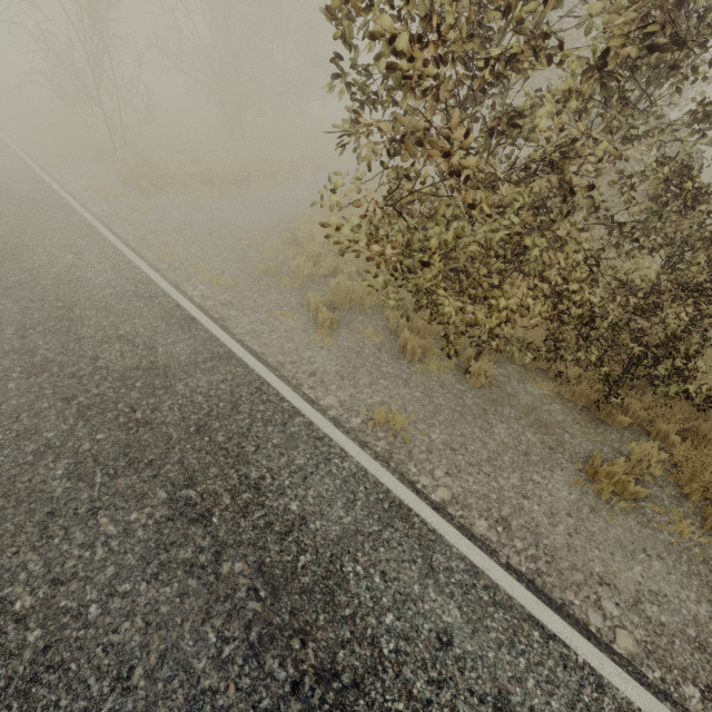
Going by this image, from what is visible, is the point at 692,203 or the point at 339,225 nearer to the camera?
the point at 339,225

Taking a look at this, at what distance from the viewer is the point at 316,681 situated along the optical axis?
269 centimetres

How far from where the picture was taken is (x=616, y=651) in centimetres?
317

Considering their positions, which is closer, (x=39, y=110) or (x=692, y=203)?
(x=692, y=203)

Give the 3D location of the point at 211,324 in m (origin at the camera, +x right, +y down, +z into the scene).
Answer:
(-2.51, -0.55, 6.21)

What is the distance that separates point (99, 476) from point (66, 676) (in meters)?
1.70

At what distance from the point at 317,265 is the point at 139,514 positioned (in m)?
6.46

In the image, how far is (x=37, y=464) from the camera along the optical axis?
12.5ft

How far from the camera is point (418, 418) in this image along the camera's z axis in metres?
5.15

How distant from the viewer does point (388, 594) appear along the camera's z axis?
3.21 metres

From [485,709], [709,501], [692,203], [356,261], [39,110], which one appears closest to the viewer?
[485,709]

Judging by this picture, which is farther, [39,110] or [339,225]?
[39,110]

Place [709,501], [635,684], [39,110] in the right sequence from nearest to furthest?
[635,684]
[709,501]
[39,110]

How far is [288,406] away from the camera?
4887 mm

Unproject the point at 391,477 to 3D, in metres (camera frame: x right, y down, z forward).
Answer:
(0.41, 1.43, 4.19)

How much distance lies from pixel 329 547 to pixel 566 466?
332cm

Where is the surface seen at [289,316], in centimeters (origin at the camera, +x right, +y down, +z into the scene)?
(-127, -76, 684)

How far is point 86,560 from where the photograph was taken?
315 cm

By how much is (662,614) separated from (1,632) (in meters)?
5.76

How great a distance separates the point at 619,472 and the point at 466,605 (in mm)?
2608

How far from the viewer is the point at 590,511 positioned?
4254 mm

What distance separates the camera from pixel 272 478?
13.0 feet

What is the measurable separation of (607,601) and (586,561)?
0.37 m
